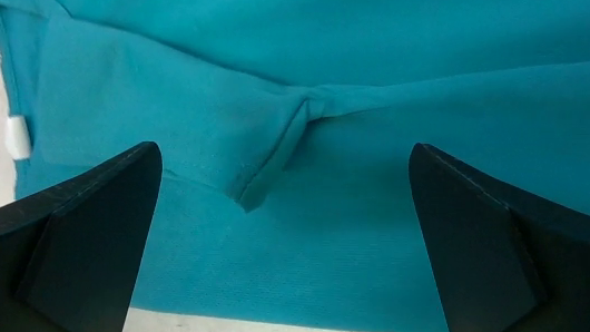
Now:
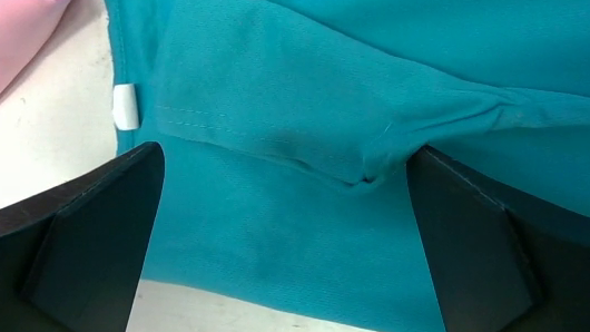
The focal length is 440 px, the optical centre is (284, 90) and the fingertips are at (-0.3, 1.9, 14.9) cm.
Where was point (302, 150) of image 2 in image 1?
[167, 162]
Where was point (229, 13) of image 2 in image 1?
[95, 45]
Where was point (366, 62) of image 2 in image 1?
[211, 78]
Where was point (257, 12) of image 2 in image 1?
[118, 42]
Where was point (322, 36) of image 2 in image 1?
[172, 58]
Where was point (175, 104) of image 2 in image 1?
[55, 133]
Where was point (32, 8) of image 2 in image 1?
out of view
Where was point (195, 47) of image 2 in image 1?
[67, 78]
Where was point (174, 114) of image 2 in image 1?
[55, 142]
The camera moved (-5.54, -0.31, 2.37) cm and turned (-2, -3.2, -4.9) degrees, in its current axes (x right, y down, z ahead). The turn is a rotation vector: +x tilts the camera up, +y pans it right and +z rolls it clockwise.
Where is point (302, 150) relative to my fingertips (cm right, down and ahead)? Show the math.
Match in image 1: (167, 162)
Lens distortion: small
With the camera's turn undone = (167, 162) rotated by (2, 3.2, 4.9) degrees = (188, 136)
Parallax in x = 188 - 302 = -114 px
Pixels from centre = 188 - 284 = -96 px
Depth = (focal length × move right - pixels from centre × move ahead) / parallax = (440 × (-5.54) - (-96) × 2.37) / (-114) = (-2437.6 - (-227.52)) / (-114) = -2210.08 / (-114) = 19.4 cm
Right of the camera = (x - centre x) × depth / focal length = (302 - 284) × 19.4 / 440 = 0.8 cm
Down from the camera = (y - centre y) × depth / focal length = (150 - 90) × 19.4 / 440 = 2.6 cm
Offset = (right, down, depth) - fingertips = (0.8, 2.6, 19.4) - (-0.3, 1.9, 14.9) = (1.1, 0.7, 4.5) cm
Between the fingers? no
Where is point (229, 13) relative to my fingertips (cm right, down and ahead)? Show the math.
Match in image 1: (95, 45)
Lens distortion: small
With the camera's turn undone = (95, 45) rotated by (2, 3.2, 4.9) degrees = (128, 16)
Parallax in x = 128 - 229 = -101 px
Pixels from centre = 128 - 284 = -156 px
Depth = (focal length × move right - pixels from centre × move ahead) / parallax = (440 × (-5.54) - (-156) × 2.37) / (-101) = (-2437.6 - (-369.72)) / (-101) = -2067.88 / (-101) = 20.5 cm
Right of the camera = (x - centre x) × depth / focal length = (229 - 284) × 20.5 / 440 = -2.6 cm
Down from the camera = (y - centre y) × depth / focal length = (13 - 90) × 20.5 / 440 = -3.6 cm
Offset = (right, down, depth) - fingertips = (-2.6, -3.6, 20.5) - (-0.3, 1.9, 14.9) = (-2.3, -5.5, 5.6) cm
Between the fingers? no
